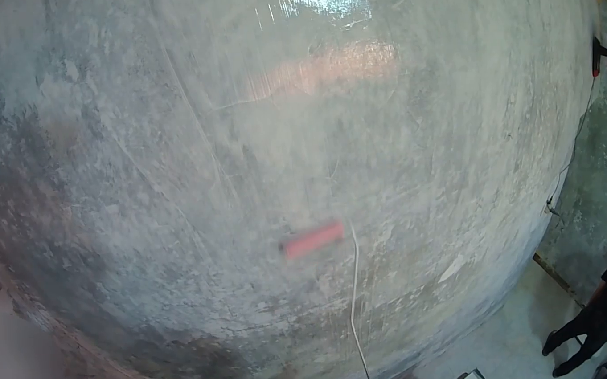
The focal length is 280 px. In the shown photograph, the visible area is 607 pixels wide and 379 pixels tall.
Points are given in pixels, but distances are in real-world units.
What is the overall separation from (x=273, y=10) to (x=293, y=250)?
38.5 centimetres

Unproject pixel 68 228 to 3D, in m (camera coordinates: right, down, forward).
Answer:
(-0.361, 0.071, 0.307)

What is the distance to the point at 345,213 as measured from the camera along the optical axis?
483 mm

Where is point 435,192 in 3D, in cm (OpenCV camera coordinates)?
(29.1, 1.1, 55.4)

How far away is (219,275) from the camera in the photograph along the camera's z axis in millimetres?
456

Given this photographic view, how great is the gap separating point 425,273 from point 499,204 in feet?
1.143

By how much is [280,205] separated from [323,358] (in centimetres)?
70.0

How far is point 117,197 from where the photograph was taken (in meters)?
0.319

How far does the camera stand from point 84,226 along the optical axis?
12.46 inches

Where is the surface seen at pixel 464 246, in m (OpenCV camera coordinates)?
(0.521, 0.193, 0.765)

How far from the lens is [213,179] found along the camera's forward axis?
0.363 meters

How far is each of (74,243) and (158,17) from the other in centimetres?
36.6

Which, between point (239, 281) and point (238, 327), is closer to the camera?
point (239, 281)

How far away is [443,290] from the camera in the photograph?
88.2cm

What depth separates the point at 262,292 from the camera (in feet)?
1.701

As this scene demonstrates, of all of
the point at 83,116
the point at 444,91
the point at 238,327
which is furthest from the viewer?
the point at 238,327

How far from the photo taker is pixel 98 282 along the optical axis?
37.4 centimetres

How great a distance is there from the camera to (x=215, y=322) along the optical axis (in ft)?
1.728

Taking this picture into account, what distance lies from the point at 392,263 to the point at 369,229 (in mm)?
168

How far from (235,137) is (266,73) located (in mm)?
93

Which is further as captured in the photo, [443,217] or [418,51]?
[443,217]

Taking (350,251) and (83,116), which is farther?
(350,251)

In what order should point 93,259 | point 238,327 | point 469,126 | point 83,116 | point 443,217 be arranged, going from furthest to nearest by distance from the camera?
1. point 443,217
2. point 238,327
3. point 469,126
4. point 93,259
5. point 83,116
